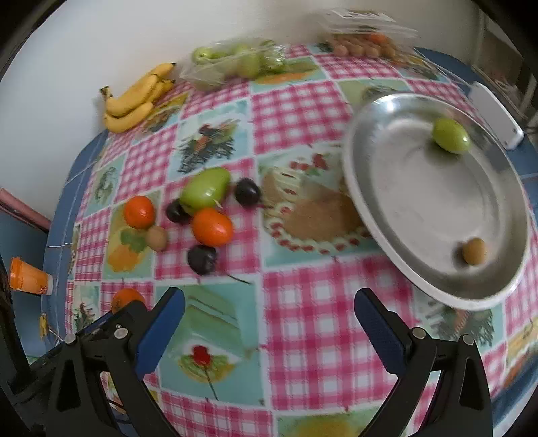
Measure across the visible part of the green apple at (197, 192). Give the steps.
Physical size ≈ 5.5 cm
Endpoints: (177, 200), (231, 181)
Apparent size = √((231 - 177)² + (200 - 181)²) = 57 px
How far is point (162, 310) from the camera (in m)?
0.081
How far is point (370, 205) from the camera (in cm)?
14.5
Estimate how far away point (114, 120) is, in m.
0.336
